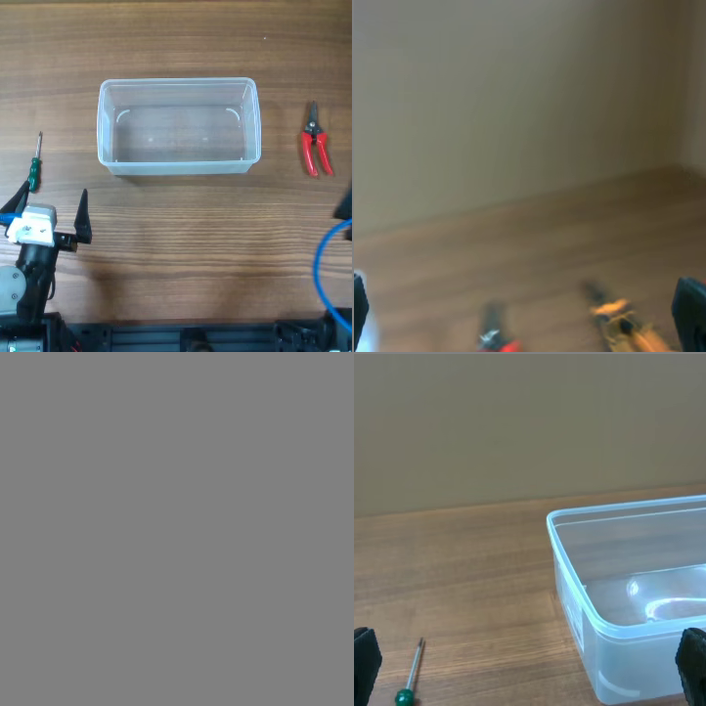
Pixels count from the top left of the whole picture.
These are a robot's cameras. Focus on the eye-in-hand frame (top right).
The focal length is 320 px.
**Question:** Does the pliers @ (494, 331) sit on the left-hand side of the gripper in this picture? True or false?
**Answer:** true

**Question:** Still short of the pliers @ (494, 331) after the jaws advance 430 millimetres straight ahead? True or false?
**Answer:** false

